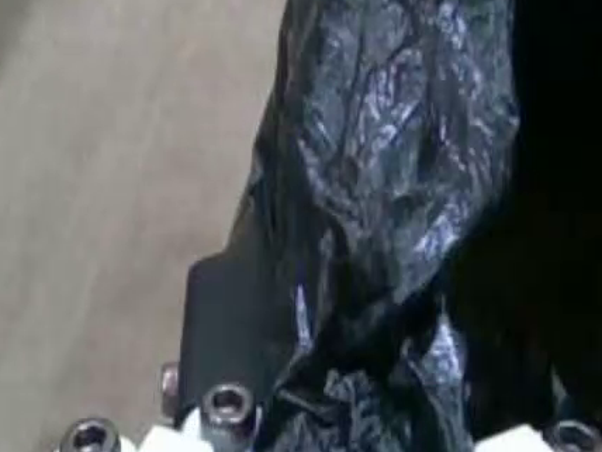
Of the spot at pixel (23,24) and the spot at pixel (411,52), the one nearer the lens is the spot at pixel (411,52).
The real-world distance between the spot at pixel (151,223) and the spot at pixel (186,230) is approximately 27 mm.
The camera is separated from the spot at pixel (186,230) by 523 mm.
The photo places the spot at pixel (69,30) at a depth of 584 mm.
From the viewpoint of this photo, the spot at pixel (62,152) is 534 mm away.
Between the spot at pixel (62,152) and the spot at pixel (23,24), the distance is 111 mm.
